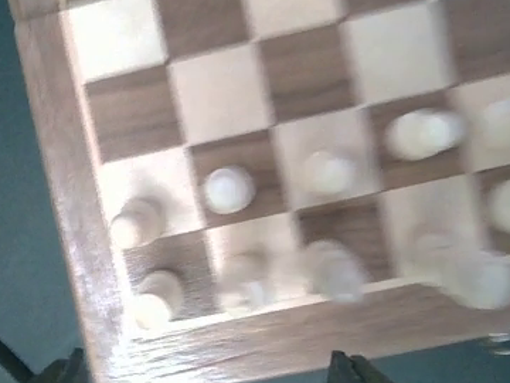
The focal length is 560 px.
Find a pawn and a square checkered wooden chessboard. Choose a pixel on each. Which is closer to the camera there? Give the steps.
Pawn: pixel (421, 134), depth ≈ 16.4 cm
Square checkered wooden chessboard: pixel (271, 3), depth ≈ 19.0 cm
Comparison: 16.4 < 19.0
Closer: pawn
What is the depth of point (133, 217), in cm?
17.9
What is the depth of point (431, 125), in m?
0.161
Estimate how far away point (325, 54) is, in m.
0.189
